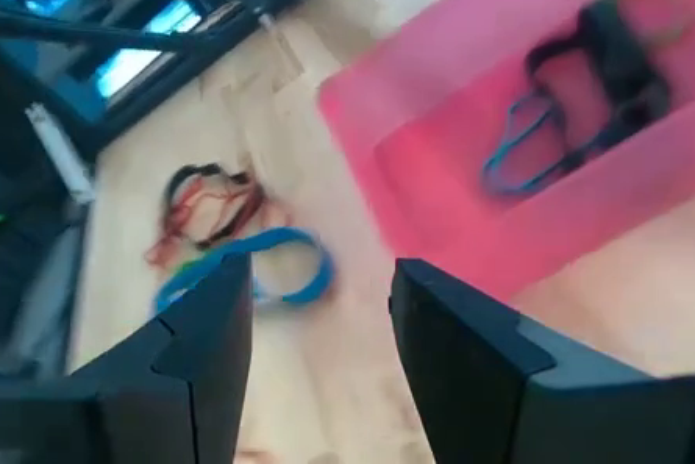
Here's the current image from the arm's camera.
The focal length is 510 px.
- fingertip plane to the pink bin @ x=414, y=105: 28.8 centimeters
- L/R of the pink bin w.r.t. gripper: Right
